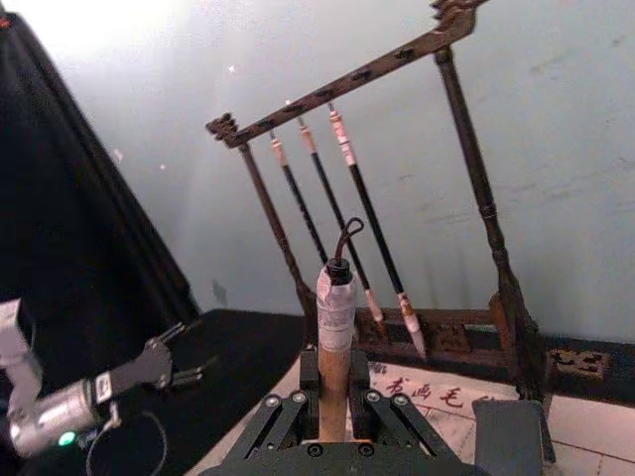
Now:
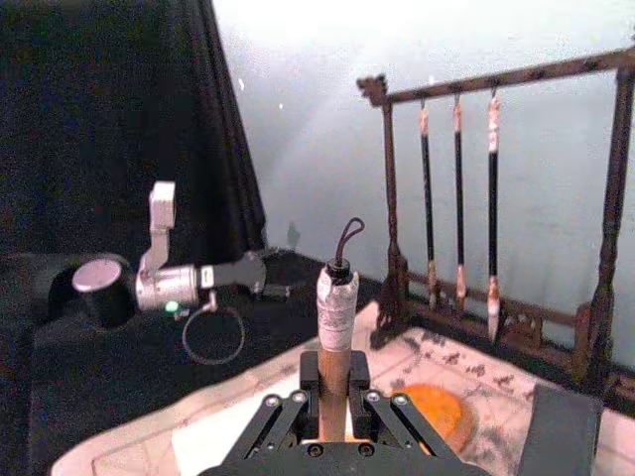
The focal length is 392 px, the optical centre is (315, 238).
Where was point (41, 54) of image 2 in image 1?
out of view
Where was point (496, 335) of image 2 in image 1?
[426, 352]
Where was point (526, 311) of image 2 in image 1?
[444, 318]
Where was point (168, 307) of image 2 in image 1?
[62, 441]
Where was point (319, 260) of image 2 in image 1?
[251, 310]
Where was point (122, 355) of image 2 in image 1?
out of view
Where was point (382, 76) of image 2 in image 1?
[227, 116]
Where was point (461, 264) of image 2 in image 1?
[368, 288]
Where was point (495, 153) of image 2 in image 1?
[355, 165]
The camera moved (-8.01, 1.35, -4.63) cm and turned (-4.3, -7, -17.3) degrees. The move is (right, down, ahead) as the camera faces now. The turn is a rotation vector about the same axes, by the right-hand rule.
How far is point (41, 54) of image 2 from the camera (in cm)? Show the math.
Same point in image 1: out of view, so can't triangulate
Estimated depth ≈ 86.3 cm
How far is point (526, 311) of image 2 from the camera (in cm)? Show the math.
Same point in image 1: (444, 318)
Lens distortion: small
Corrected for the turn = (444, 318) rotated by (4.3, 7, 17.3) degrees = (469, 334)
Disparity in x = 469 - 526 = -57 px
Pixels from centre = 469 - 315 = 154 px
Depth = (focal length · move right - pixels from centre · move ahead) / disparity = (392 · (-8.01) - 154 · (-4.63)) / (-57) = (-3139.92 - (-713.02)) / (-57) = -2426.9 / (-57) = 42.6 cm
